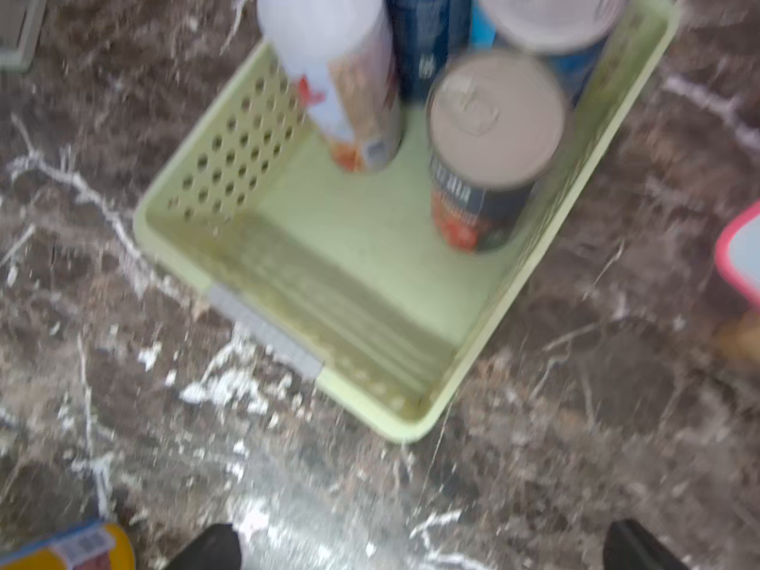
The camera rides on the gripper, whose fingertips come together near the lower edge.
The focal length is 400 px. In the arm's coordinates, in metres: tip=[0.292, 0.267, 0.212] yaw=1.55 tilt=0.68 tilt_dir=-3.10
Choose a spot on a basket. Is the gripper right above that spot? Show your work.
Basket: pixel (310, 250)
Spot straight below the gripper: (430, 457)
Error right in the picture ≈ -0.094 m
Error up in the picture ≈ 0.144 m
Picture right, in the arm's axes = (cos(yaw), sin(yaw)) = (cos(1.55), sin(1.55)) = (0.021, 1.000)
Picture up, in the arm's axes = (-sin(yaw), cos(yaw)) = (-1.000, 0.021)
Move = error right × picture right + error up × picture up = -0.094 × (0.021, 1.000) + 0.144 × (-1.000, 0.021) = (-0.146, -0.091) m
New position = tip + move = (0.292, 0.267) + (-0.146, -0.091) = (0.146, 0.176) m
Length of the move = √((-0.146)² + (-0.091)²) = 0.172 m
Lined up (within 0.02 m)? 0.172 ≥ 0.02, so no
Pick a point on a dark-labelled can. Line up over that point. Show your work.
Dark-labelled can: pixel (498, 103)
Spot straight below the gripper: (430, 457)
Error right in the picture ≈ 0.037 m
Error up in the picture ≈ 0.180 m
Picture right, in the arm's axes = (cos(yaw), sin(yaw)) = (cos(1.55), sin(1.55)) = (0.021, 1.000)
Picture up, in the arm's axes = (-sin(yaw), cos(yaw)) = (-1.000, 0.021)
Move = error right × picture right + error up × picture up = 0.037 × (0.021, 1.000) + 0.180 × (-1.000, 0.021) = (-0.179, 0.041) m
New position = tip + move = (0.292, 0.267) + (-0.179, 0.041) = (0.113, 0.308) m
Length of the move = √((-0.179)² + 0.041²) = 0.184 m
Lined up already (within 0.02 m)? 0.184 ≥ 0.02, so no
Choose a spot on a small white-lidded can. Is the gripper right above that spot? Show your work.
Small white-lidded can: pixel (549, 6)
Spot straight below the gripper: (430, 457)
Error right in the picture ≈ 0.065 m
Error up in the picture ≈ 0.230 m
Picture right, in the arm's axes = (cos(yaw), sin(yaw)) = (cos(1.55), sin(1.55)) = (0.021, 1.000)
Picture up, in the arm's axes = (-sin(yaw), cos(yaw)) = (-1.000, 0.021)
Move = error right × picture right + error up × picture up = 0.065 × (0.021, 1.000) + 0.230 × (-1.000, 0.021) = (-0.229, 0.070) m
New position = tip + move = (0.292, 0.267) + (-0.229, 0.070) = (0.063, 0.337) m
Length of the move = √((-0.229)² + 0.070²) = 0.239 m
Lined up (within 0.02 m)? 0.239 ≥ 0.02, so no
